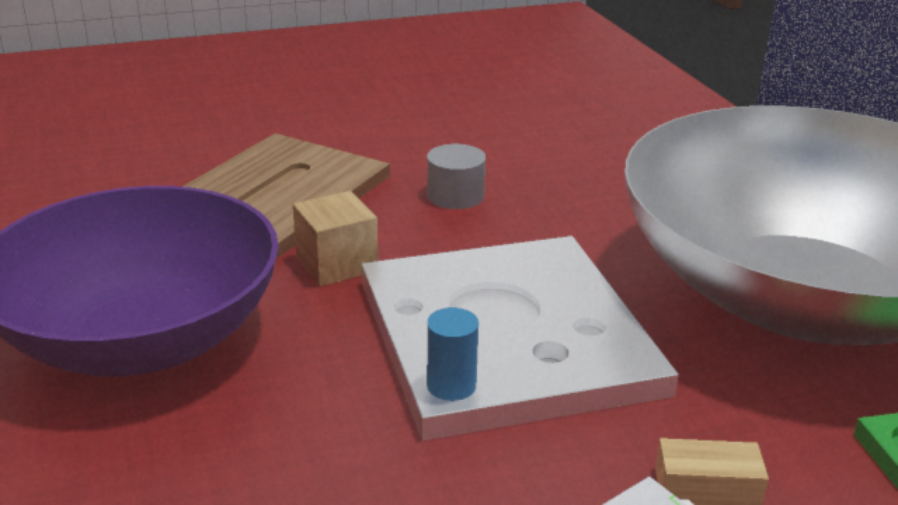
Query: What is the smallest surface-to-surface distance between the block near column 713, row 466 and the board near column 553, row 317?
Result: 41mm.
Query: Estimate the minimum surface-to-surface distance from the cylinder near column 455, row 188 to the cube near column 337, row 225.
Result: 67mm.
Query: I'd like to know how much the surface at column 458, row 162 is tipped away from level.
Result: 1°.
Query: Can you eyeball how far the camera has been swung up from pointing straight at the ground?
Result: 59°.
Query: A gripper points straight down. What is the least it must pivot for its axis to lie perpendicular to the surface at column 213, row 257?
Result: 46°.
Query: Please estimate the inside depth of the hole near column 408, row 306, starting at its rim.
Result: 4mm.
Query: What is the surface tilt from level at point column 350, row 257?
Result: 90°.
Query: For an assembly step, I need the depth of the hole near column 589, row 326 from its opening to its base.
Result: 5mm.
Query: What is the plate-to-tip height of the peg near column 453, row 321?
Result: 34mm.
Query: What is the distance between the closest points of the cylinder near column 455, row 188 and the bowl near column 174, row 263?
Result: 131mm.
